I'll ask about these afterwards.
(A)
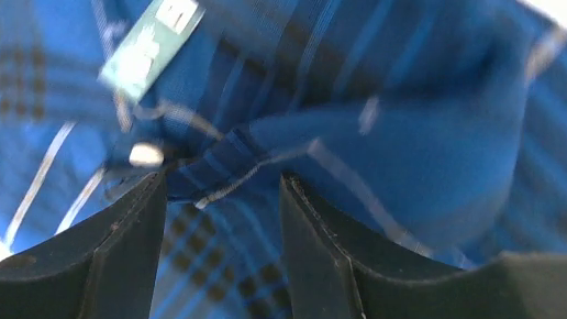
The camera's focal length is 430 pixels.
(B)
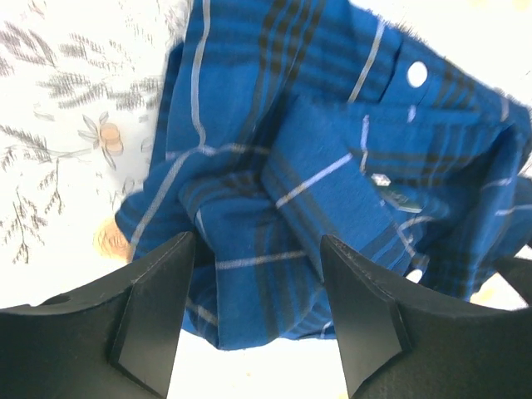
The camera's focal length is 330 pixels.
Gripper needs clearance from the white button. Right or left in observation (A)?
Right

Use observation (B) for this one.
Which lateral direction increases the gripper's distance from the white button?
Left

